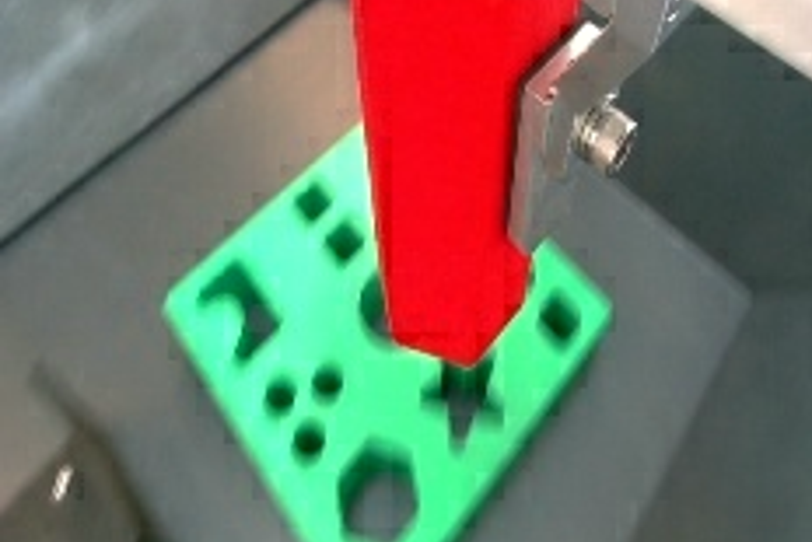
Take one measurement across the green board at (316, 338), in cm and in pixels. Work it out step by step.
Actual size ≈ 24.0 cm
Edges: (209, 258), (500, 476)
Size in pixels = √((500 - 209)² + (476 - 258)²) = 364 px
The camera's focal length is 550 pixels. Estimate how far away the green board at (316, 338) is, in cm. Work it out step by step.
Distance from the camera = focal length × actual size / size in pixels = 550 × 24.0 / 364 = 36.3 cm
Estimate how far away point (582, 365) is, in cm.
42.5
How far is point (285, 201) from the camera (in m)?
0.427
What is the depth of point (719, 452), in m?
0.370
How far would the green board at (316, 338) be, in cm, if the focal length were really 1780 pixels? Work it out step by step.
Distance from the camera = focal length × actual size / size in pixels = 1780 × 24.0 / 364 = 117.4 cm
